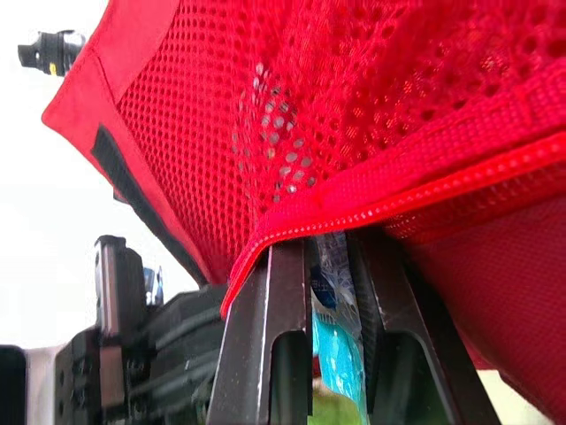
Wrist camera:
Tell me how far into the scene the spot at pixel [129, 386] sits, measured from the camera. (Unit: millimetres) About 117 millimetres.
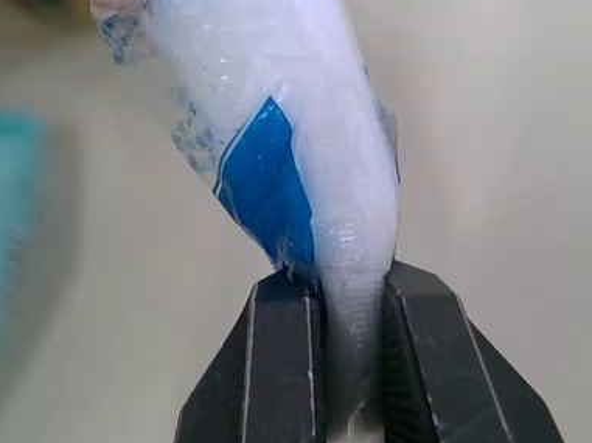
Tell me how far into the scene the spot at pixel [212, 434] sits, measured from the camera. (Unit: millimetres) About 61 millimetres.
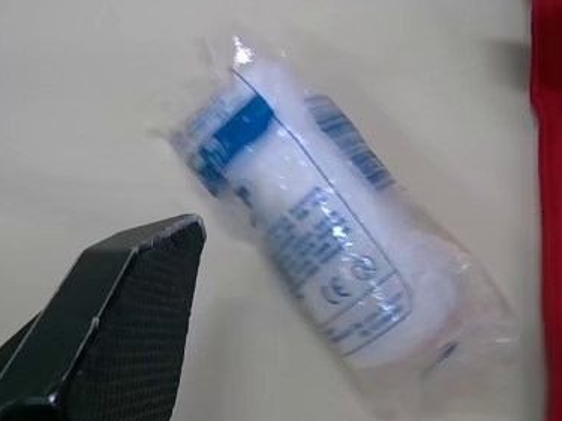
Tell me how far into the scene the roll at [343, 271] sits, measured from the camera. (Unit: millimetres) About 127 millimetres.
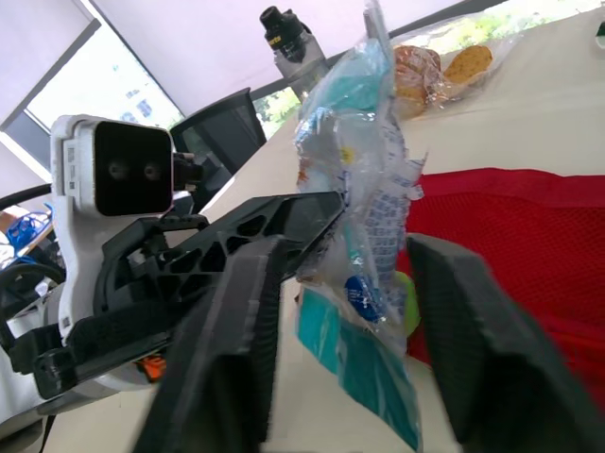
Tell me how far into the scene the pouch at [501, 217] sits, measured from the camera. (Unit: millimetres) About 281 millimetres.
